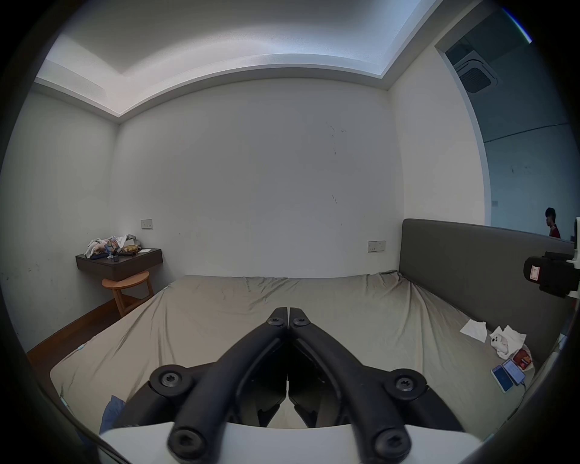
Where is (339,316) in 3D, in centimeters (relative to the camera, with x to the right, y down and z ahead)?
(26.1, 44.6, 82.4)

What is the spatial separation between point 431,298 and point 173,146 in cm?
242.7

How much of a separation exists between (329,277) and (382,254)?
0.521m

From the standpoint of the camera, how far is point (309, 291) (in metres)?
1.146

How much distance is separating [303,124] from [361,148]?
0.531 metres

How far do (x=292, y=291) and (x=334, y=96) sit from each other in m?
1.702

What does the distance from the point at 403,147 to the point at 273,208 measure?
1307mm

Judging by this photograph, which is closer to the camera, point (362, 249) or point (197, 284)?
point (197, 284)

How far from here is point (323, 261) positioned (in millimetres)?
1382

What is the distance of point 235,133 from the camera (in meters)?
1.259

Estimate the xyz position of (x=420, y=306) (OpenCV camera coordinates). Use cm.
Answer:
(77.4, 43.8, 77.2)

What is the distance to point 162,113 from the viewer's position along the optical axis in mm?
1199

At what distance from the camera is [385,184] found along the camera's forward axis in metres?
1.314

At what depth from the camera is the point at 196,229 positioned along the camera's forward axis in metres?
1.348

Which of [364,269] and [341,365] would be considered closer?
[341,365]

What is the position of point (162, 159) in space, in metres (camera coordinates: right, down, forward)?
(-1.237, -0.716, 1.266)

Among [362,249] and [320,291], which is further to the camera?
[362,249]

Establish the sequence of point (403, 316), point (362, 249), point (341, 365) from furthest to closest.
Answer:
point (362, 249), point (403, 316), point (341, 365)

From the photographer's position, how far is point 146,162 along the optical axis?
1.262 m

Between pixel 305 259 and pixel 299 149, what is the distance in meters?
0.900

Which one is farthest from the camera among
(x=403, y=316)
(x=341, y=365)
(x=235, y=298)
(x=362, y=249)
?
(x=362, y=249)

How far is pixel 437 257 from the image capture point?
86.1cm

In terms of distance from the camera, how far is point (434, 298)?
32.36 inches
